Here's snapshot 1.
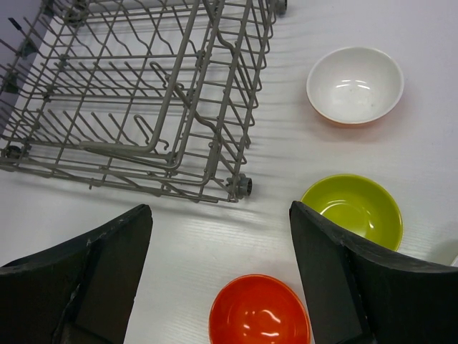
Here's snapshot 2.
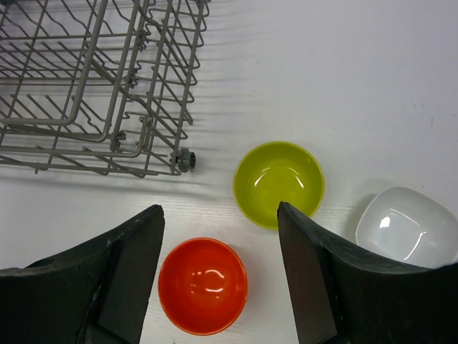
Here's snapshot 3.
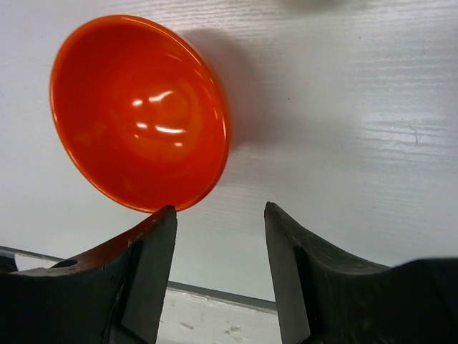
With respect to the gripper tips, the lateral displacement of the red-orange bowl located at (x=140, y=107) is 56 mm left.
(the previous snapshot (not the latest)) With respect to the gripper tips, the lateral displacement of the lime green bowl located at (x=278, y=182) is 74 mm right.
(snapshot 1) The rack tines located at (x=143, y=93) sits 398 mm from the gripper's fingertips.
